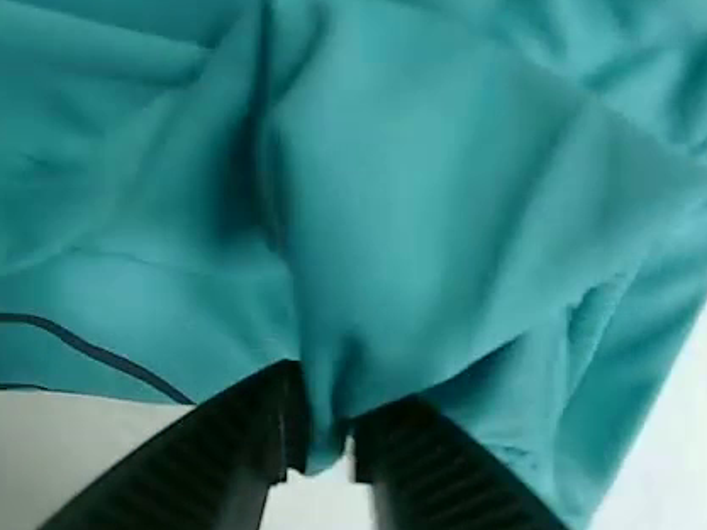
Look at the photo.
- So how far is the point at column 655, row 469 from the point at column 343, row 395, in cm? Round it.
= 12
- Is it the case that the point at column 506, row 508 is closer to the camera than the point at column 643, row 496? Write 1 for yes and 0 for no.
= 1
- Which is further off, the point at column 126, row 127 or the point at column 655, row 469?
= point at column 655, row 469
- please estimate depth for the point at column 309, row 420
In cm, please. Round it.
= 13
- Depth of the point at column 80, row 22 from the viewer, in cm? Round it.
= 15
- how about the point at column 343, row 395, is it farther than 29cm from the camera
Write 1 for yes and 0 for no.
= 0
